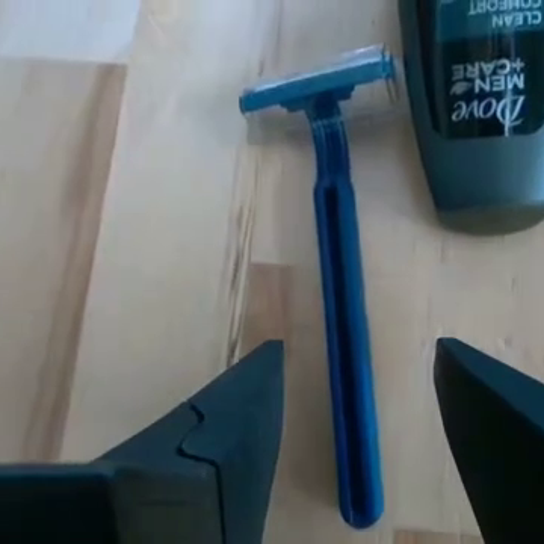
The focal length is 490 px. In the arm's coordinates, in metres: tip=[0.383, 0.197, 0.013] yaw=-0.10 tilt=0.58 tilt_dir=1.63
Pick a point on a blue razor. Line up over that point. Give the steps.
Blue razor: pixel (342, 302)
Spot straight below the gripper: (369, 355)
Offset right in the picture ≈ -0.006 m
Offset up in the picture ≈ 0.013 m
Picture right, in the arm's axes = (cos(yaw), sin(yaw)) = (cos(-0.10), sin(-0.10)) = (0.995, -0.100)
Picture up, in the arm's axes = (-sin(yaw), cos(yaw)) = (0.100, 0.995)
Move = offset right · picture right + offset up · picture up = -0.006 · (0.995, -0.100) + 0.013 · (0.100, 0.995) = (-0.005, 0.014) m
Target = tip + move = (0.383, 0.197) + (-0.005, 0.014) = (0.378, 0.211) m
Distance to move = √((-0.005)² + 0.014²) = 0.015 m
Lined up to begin with (within 0.02 m)? 0.015 < 0.02, so yes
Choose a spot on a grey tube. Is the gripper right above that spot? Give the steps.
Grey tube: pixel (491, 105)
Spot straight below the gripper: (369, 355)
Offset right in the picture ≈ 0.029 m
Offset up in the picture ≈ 0.054 m
Picture right, in the arm's axes = (cos(yaw), sin(yaw)) = (cos(-0.10), sin(-0.10)) = (0.995, -0.100)
Picture up, in the arm's axes = (-sin(yaw), cos(yaw)) = (0.100, 0.995)
Move = offset right · picture right + offset up · picture up = 0.029 · (0.995, -0.100) + 0.054 · (0.100, 0.995) = (0.034, 0.051) m
Target = tip + move = (0.383, 0.197) + (0.034, 0.051) = (0.417, 0.248) m
Distance to move = √(0.034² + 0.051²) = 0.061 m
Lined up (within 0.02 m)? 0.061 ≥ 0.02, so no
